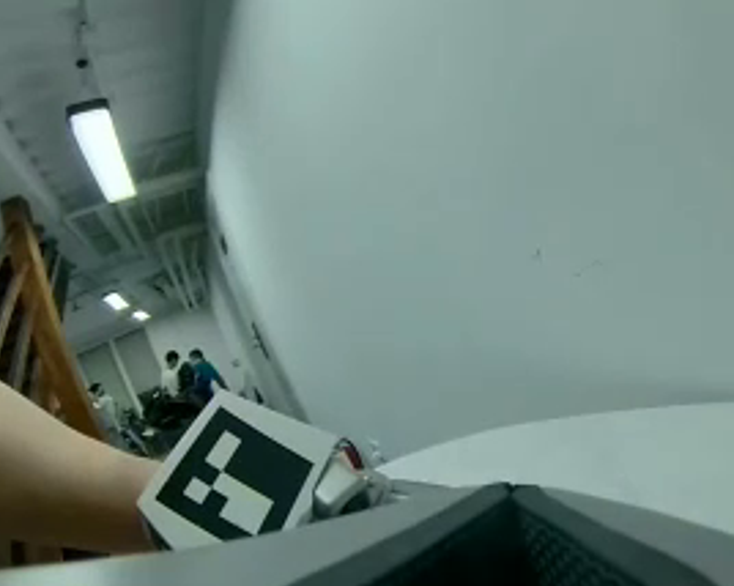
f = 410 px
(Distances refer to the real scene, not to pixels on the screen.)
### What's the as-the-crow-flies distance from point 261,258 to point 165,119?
approx. 1.48 metres

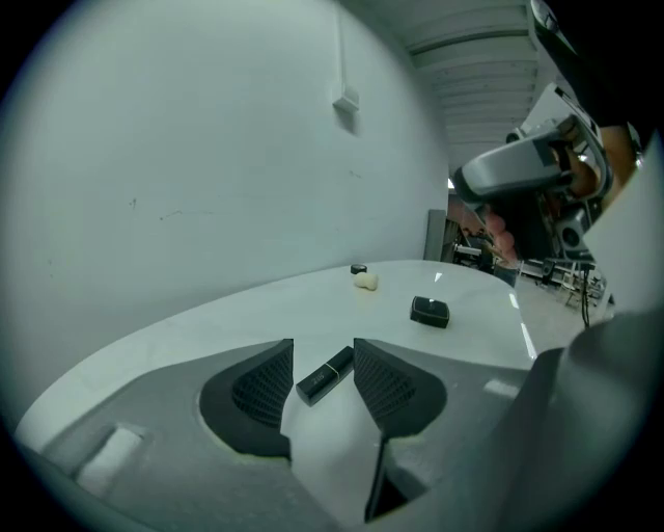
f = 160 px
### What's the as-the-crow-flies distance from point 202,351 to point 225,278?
approx. 0.18 metres

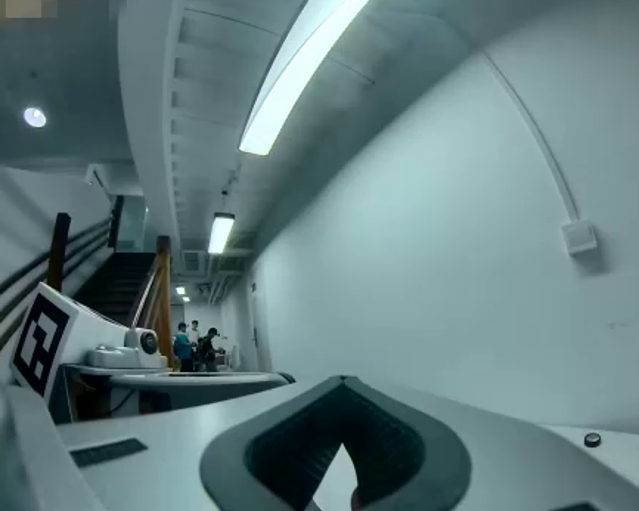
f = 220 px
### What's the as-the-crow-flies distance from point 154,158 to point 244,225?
approx. 1.80 metres

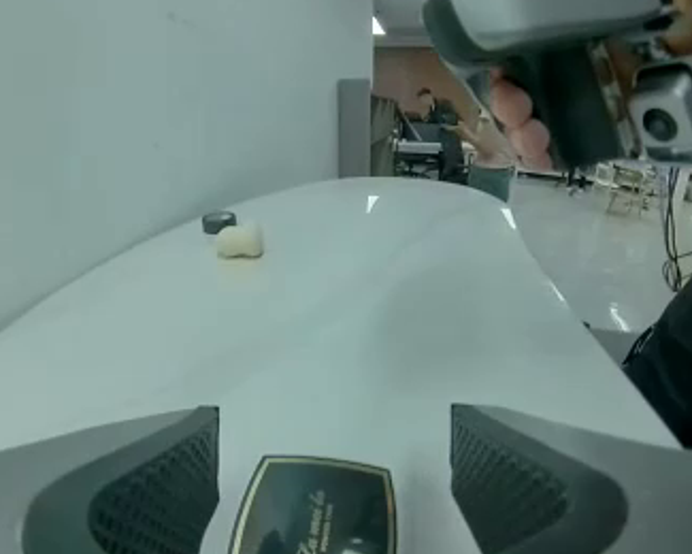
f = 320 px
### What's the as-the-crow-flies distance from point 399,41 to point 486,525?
approx. 5.96 metres

